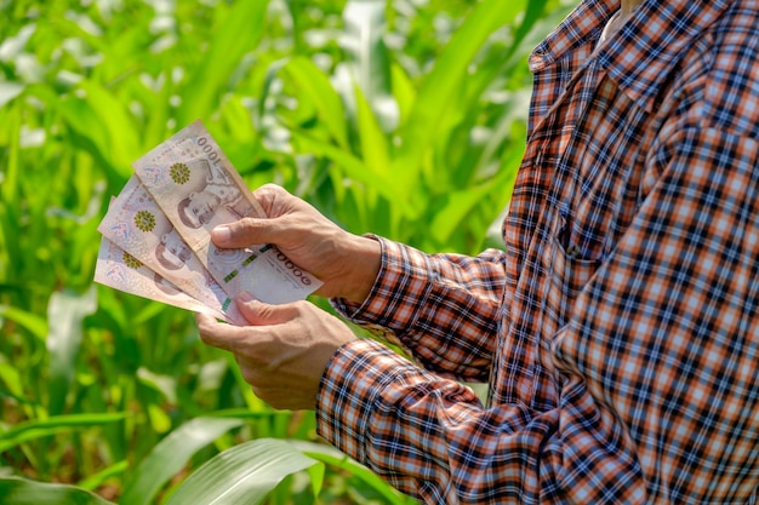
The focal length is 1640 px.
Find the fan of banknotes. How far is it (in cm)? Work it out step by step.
Pixel: (182, 233)
Opposite edges: (129, 182), (277, 303)
Size in the image = sqrt((277 - 129)^2 + (303 - 182)^2) = 191 px
Physical size: about 15.5 cm
Depth = focal length * physical size / size in the image = 1640 * 15.5 / 191 = 133.1 cm
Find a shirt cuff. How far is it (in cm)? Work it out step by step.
Pixel: (357, 392)
Opposite edges: (331, 443), (381, 344)
Size in the image = sqrt((381 - 331)^2 + (443 - 344)^2) = 111 px
Physical size: about 8.1 cm
Depth = focal length * physical size / size in the image = 1640 * 8.1 / 111 = 119.7 cm
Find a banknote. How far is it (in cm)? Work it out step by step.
Pixel: (210, 206)
Opposite edges: (161, 145), (285, 300)
Size in the image = sqrt((285 - 161)^2 + (300 - 145)^2) = 198 px
Physical size: about 16.3 cm
Depth = focal length * physical size / size in the image = 1640 * 16.3 / 198 = 135.0 cm
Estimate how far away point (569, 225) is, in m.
1.137
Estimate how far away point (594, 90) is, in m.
1.137
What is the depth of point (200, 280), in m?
1.316
